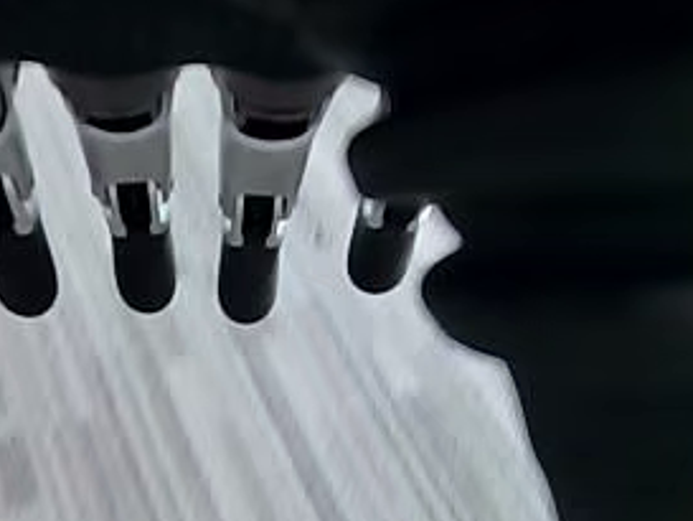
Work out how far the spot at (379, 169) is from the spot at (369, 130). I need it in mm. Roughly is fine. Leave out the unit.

3

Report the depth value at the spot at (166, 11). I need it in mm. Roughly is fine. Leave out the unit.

79

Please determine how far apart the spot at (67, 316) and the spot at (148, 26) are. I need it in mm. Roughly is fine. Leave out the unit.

564

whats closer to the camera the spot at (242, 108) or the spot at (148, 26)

spot at (148, 26)

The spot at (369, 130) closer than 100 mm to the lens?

yes

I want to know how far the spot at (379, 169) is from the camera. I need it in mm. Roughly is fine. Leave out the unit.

65

